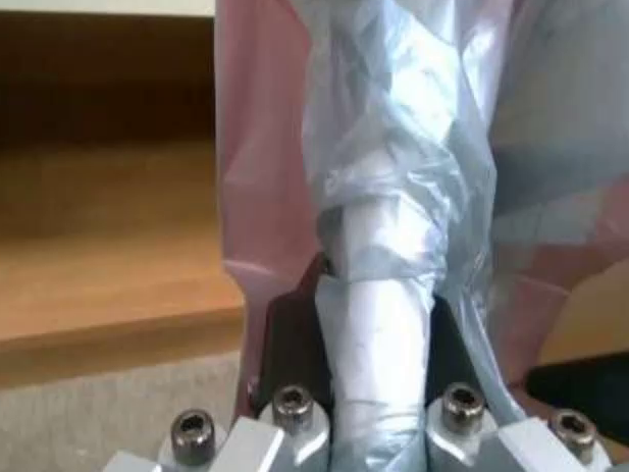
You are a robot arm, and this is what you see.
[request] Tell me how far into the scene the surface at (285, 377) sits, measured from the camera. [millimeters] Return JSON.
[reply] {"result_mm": 107}
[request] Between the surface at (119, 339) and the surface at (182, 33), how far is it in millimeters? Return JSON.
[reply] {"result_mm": 315}
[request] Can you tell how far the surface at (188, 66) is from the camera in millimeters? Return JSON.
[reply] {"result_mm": 637}
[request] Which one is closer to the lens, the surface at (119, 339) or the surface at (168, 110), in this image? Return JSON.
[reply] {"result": "surface at (119, 339)"}
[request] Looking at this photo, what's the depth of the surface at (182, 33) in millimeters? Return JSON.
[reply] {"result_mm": 617}
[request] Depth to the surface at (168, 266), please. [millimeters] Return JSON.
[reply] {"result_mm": 467}
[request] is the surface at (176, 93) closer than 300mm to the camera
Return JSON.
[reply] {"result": false}
